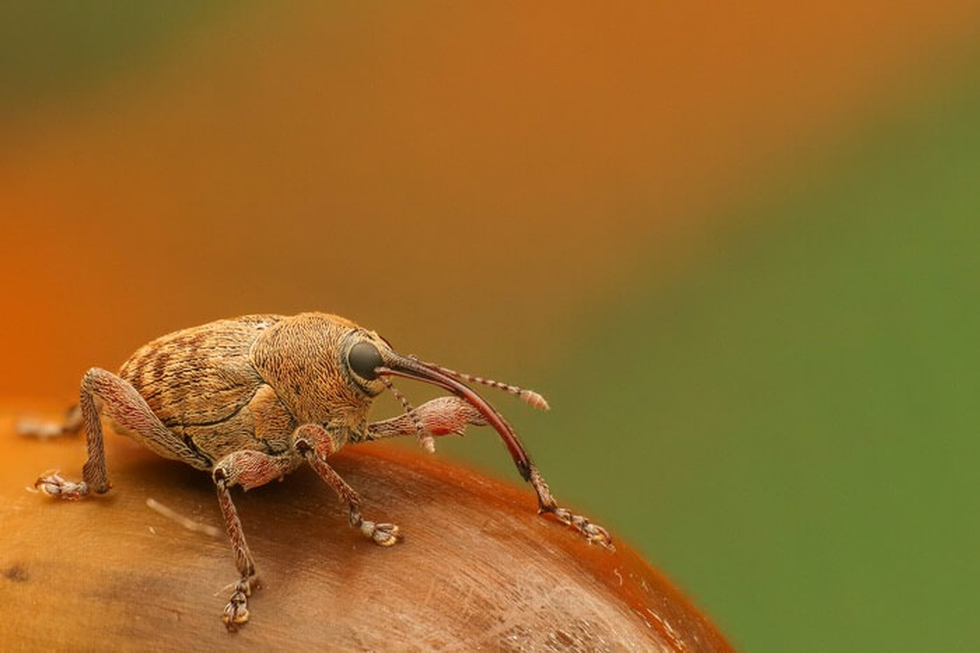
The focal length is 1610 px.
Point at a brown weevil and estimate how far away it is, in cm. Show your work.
Pixel: (279, 414)
Edges: (23, 426), (543, 405)
Span in pixels = sqrt((543 - 23)^2 + (426 - 405)^2) = 520 px
Real span ≈ 1.2 cm
Depth = focal length * real span / span in pixels = 1610 * 1.2 / 520 = 3.7 cm
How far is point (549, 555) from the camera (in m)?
0.032
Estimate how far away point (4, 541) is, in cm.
3.3
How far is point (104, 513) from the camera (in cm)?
3.3
